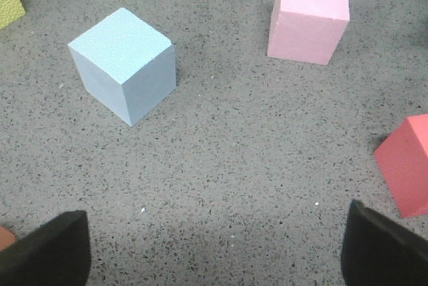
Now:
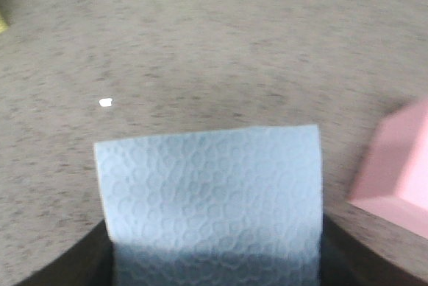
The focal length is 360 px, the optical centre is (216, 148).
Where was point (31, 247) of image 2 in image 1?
[75, 117]
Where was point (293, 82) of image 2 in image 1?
[215, 8]
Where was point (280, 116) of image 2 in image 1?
[213, 24]
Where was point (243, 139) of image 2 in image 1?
out of view
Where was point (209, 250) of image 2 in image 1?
out of view
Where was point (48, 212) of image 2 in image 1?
[81, 97]
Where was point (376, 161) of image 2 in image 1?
[272, 23]
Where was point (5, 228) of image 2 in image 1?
[54, 110]
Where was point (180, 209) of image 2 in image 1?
out of view
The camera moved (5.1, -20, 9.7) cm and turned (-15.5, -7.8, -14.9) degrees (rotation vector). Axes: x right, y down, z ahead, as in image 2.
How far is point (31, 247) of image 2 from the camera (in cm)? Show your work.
Match in image 1: (75, 117)
Lens distortion: small
With the camera's turn undone = (75, 117) rotated by (15.5, 7.8, 14.9) degrees = (146, -13)
Parallax in y = -13 - 247 = -260 px
Pixels from centre = -13 - 148 = -161 px
Depth = (focal length × move down - pixels from centre × move ahead) / parallax = (360 × (-20) - (-161) × 9.7) / (-260) = (-7200 - (-1561.7)) / (-260) = -5638.3 / (-260) = 21.7 cm
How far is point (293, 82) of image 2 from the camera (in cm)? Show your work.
Match in image 1: (215, 8)
Lens distortion: small
With the camera's turn undone = (215, 8) rotated by (15.5, 7.8, 14.9) degrees = (325, -111)
Parallax in y = -111 - 82 = -193 px
Pixels from centre = -111 - 148 = -259 px
Depth = (focal length × move down - pixels from centre × move ahead) / parallax = (360 × (-20) - (-259) × 9.7) / (-193) = (-7200 - (-2512.3)) / (-193) = -4687.7 / (-193) = 24.3 cm
